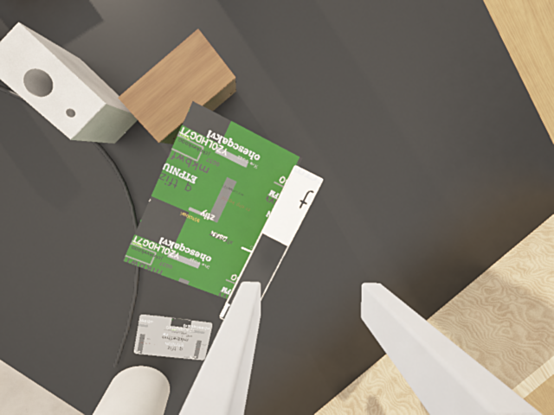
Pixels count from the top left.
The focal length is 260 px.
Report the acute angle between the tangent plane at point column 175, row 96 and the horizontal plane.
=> 0 deg
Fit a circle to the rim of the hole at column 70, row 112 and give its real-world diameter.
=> 0.7 cm
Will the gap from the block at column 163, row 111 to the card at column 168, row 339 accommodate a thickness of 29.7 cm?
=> nope
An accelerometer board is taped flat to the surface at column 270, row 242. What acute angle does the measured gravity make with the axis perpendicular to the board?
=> 15 deg
